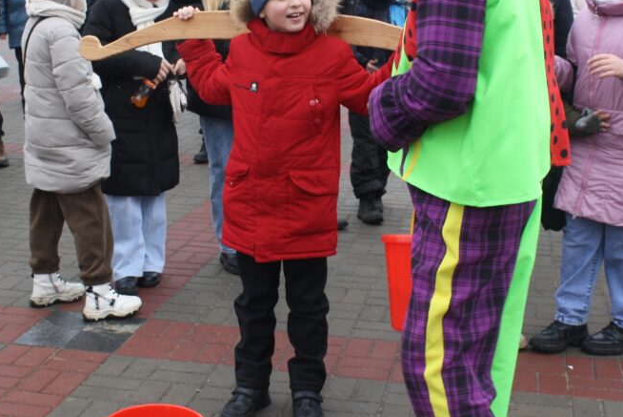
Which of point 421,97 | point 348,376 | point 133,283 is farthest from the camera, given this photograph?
point 133,283

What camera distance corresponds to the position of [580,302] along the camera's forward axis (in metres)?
4.81

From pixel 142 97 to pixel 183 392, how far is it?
5.43ft

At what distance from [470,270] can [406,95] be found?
0.54 metres

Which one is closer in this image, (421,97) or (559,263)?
(421,97)

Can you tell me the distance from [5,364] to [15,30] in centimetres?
605

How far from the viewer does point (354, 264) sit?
623 centimetres

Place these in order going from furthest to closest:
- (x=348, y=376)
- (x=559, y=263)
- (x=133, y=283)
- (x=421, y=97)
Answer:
(x=559, y=263) → (x=133, y=283) → (x=348, y=376) → (x=421, y=97)

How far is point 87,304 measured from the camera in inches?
201

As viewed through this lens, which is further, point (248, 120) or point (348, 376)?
point (348, 376)

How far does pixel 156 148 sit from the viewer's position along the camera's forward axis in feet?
17.4

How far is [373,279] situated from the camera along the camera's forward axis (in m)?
5.95

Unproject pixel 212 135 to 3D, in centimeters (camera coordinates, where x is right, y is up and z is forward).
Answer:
(-58, 43, 567)

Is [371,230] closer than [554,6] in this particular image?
No

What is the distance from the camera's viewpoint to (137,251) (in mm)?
5465

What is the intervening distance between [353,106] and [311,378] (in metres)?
1.13

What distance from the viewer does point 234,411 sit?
13.0 ft

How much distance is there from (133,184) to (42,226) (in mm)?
541

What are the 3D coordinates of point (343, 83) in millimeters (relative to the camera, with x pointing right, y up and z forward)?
(123, 483, 3712)

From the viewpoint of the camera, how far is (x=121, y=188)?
17.3ft

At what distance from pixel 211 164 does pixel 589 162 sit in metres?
2.23

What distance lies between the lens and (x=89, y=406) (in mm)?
4120

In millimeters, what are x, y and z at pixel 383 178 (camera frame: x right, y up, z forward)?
(542, 224, 7276)
